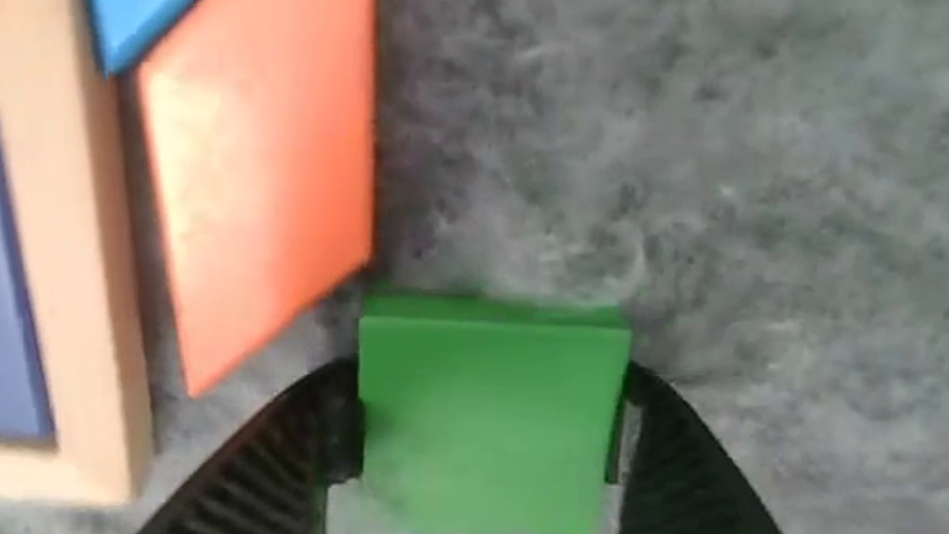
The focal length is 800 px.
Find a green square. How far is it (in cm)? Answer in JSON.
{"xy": [490, 398], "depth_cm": 11.6}
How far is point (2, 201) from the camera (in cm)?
9.9
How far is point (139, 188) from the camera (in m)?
0.11
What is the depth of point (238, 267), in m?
0.10
